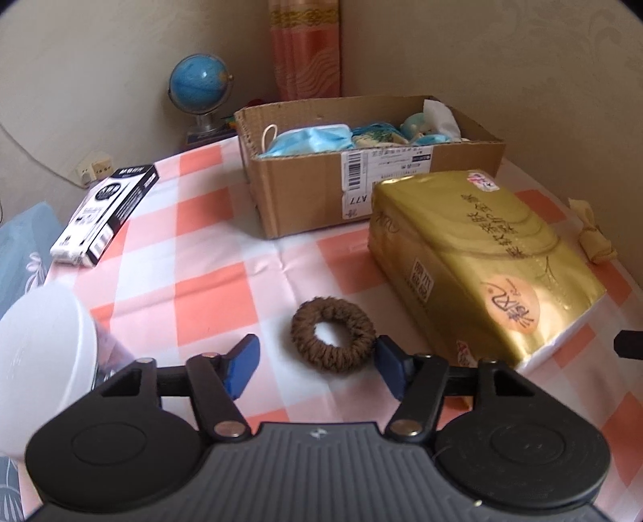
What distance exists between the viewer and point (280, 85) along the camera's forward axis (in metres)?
0.769

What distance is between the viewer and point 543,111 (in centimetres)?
25.0

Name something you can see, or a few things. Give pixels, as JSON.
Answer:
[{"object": "brown hair tie", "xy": [332, 336]}]

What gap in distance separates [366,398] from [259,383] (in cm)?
5.8

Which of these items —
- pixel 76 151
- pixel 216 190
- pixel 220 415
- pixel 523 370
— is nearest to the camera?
pixel 220 415

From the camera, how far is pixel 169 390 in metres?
0.086

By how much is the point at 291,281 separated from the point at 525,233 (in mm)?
152

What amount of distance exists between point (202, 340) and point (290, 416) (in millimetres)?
73

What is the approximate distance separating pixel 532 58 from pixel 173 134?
3.808 feet

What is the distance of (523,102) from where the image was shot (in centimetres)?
27.3

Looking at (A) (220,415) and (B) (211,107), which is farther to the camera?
(B) (211,107)

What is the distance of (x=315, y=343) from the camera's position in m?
0.156

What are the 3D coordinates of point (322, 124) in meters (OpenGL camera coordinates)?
(0.005, 0.158, -0.296)

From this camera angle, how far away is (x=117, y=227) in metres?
0.250

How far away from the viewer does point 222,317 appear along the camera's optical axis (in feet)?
0.601

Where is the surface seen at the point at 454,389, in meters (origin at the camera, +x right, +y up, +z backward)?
(0.047, -0.041, -0.090)

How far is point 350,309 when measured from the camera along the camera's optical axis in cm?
17.0

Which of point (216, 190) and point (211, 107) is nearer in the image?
point (216, 190)
